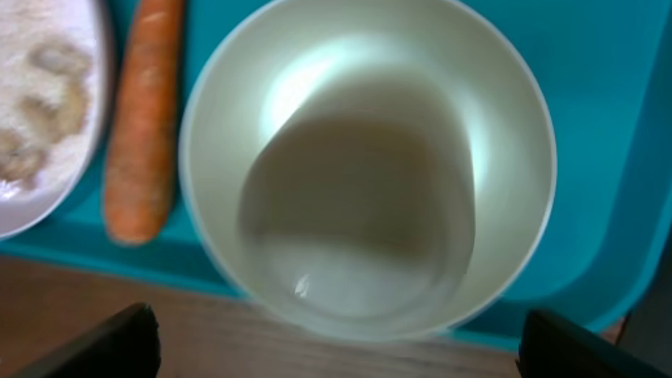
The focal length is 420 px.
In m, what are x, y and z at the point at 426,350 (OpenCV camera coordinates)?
(0.045, 0.079, 0.209)

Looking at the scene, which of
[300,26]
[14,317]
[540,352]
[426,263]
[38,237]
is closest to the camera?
[540,352]

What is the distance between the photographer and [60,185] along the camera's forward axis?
20.6 centimetres

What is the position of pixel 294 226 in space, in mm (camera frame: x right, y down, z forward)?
(-16, 15, 166)

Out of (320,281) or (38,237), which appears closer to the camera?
(320,281)

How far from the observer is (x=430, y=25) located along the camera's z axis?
0.411ft

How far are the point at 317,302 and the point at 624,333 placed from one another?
135mm

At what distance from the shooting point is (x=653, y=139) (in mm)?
157

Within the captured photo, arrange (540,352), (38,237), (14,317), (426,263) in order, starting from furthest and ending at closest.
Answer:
(14,317)
(38,237)
(426,263)
(540,352)

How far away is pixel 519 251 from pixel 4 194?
0.241 m

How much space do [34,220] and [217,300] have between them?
9.4cm

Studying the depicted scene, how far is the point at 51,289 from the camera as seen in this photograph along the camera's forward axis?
0.239 metres

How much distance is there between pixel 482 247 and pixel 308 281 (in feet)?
0.215

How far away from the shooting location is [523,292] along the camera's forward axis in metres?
0.188

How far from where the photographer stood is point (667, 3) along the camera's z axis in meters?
0.149

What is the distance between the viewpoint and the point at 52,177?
0.207 meters

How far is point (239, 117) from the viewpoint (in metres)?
0.154

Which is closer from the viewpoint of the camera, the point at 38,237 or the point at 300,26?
the point at 300,26

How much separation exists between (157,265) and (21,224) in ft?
0.226

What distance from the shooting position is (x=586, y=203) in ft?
0.569

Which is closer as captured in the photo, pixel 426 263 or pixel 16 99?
pixel 426 263

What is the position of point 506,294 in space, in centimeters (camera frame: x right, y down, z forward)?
(7.6, 4.7, 18.9)

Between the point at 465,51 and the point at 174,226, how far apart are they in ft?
0.516
